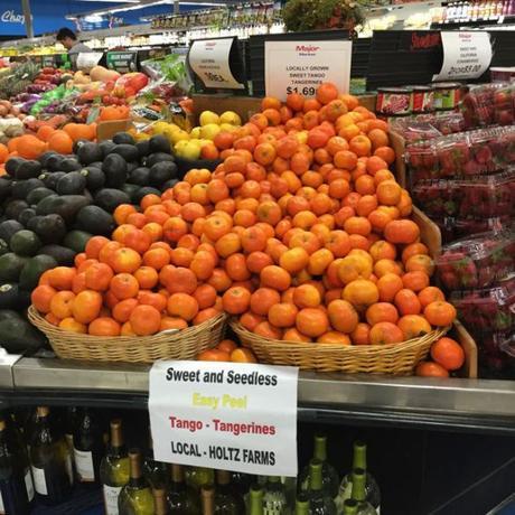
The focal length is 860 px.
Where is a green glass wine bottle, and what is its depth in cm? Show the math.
Position in the image: (370, 479)
Edge pixels: (356, 441), (377, 512)
Span in pixels = √((377 - 356)² + (512 - 441)²) = 74 px
Actual span ≈ 15.9 cm
Depth = focal length × actual span / span in pixels = 860 × 15.9 / 74 = 184.8 cm
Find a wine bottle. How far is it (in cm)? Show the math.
Position in the image: (49, 460)
Edge pixels: (43, 406), (56, 503)
Span in pixels = √((56 - 43)² + (503 - 406)²) = 98 px
Actual span ≈ 23.1 cm
Depth = focal length × actual span / span in pixels = 860 × 23.1 / 98 = 202.7 cm
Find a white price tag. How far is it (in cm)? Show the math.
Position in the image: (225, 415)
Edge pixels: (149, 402), (296, 429)
Span in pixels = √((296 - 149)² + (429 - 402)²) = 149 px
Actual span ≈ 28.8 cm
Depth = focal length × actual span / span in pixels = 860 × 28.8 / 149 = 166.2 cm
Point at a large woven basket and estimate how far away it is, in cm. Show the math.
Position in the image: (339, 353)
Edge pixels: (241, 342), (424, 355)
Span in pixels = √((424 - 241)² + (355 - 342)²) = 183 px
Actual span ≈ 35.7 cm
Depth = focal length × actual span / span in pixels = 860 × 35.7 / 183 = 167.8 cm
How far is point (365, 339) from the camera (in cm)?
169.0
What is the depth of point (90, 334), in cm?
175.4
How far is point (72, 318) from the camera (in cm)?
176.9
